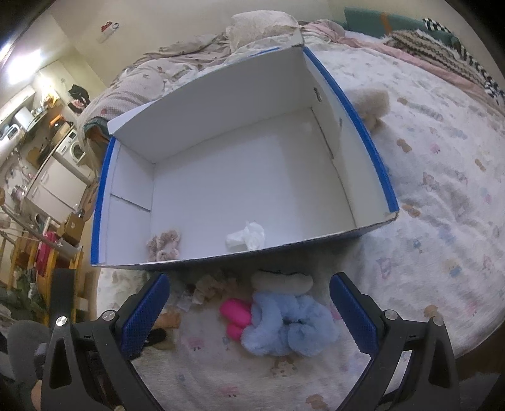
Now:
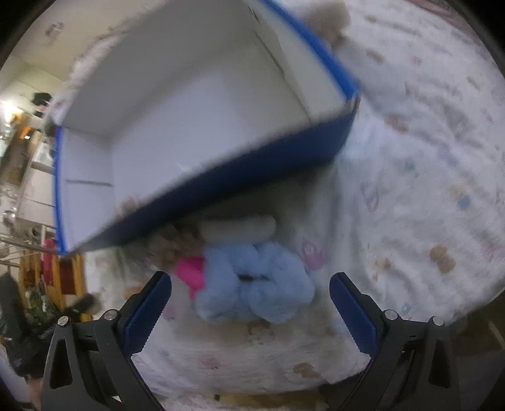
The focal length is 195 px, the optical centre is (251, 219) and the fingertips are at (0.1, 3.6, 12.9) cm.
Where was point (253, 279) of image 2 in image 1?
[291, 322]
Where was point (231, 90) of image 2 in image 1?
[286, 160]
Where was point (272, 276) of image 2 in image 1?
[309, 321]
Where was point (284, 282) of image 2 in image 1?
[320, 326]
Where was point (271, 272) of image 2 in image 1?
[309, 318]
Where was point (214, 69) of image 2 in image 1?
[271, 133]
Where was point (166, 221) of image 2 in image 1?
[213, 265]
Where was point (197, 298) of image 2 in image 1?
[243, 333]
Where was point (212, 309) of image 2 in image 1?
[259, 342]
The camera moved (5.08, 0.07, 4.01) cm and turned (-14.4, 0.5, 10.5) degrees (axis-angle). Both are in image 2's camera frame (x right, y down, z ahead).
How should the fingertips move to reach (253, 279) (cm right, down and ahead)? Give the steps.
Match in image 1: (291, 322)
Lens distortion: too large to triangulate
Depth by eye ≈ 14.8 cm
Right of the camera ≈ 0.2 cm
Down from the camera ≈ 4.7 cm
From the fingertips = (right, down, depth) - fingertips = (0.2, 4.7, 14.8) - (0.1, 3.6, 12.9) = (0.1, 1.1, 1.9) cm
Would closing now pinch that exact spot? no
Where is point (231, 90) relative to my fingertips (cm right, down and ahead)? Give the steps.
Match in image 1: (286, 160)
Lens distortion: too large to triangulate
Depth by eye ≈ 19.4 cm
Right of the camera ≈ -2.3 cm
Down from the camera ≈ -15.3 cm
From the fingertips = (right, down, depth) - fingertips = (-2.3, -15.3, 19.4) - (0.1, 3.6, 12.9) = (-2.4, -18.9, 6.5) cm
Would closing now pinch that exact spot? no
